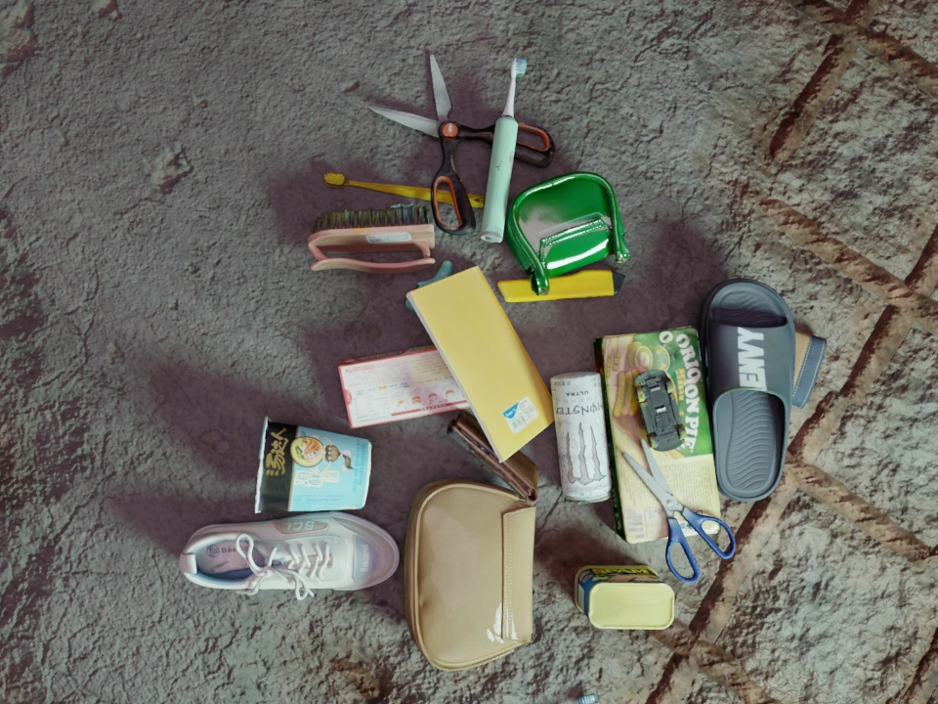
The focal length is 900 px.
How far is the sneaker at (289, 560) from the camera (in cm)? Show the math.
Edge pixels: (181, 571), (397, 546)
Real span across the view ≈ 24.3 cm
Span in the image = √((397 − 181)² + (571 − 546)²) = 217 px
Depth = focal length × real span ÷ span in the image = 900 × 24.3 ÷ 217 = 100.8 cm
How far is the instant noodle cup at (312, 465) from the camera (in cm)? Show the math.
Edge pixels: (258, 465), (371, 465)
Real span across the view ≈ 12.6 cm
Span in the image = 371 − 258 = 113 px
Depth = focal length × real span ÷ span in the image = 900 × 12.6 ÷ 113 = 100.4 cm
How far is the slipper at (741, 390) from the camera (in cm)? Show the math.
Edge pixels: (738, 278), (763, 498)
Real span across the view ≈ 25.2 cm
Span in the image = √((763 − 738)² + (498 − 278)²) = 221 px
Depth = focal length × real span ÷ span in the image = 900 × 25.2 ÷ 221 = 102.6 cm
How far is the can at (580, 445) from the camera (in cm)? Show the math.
Edge pixels: (574, 372), (589, 502)
Real span across the view ≈ 15.1 cm
Span in the image = √((589 − 574)² + (502 − 372)²) = 131 px
Depth = focal length × real span ÷ span in the image = 900 × 15.1 ÷ 131 = 103.7 cm
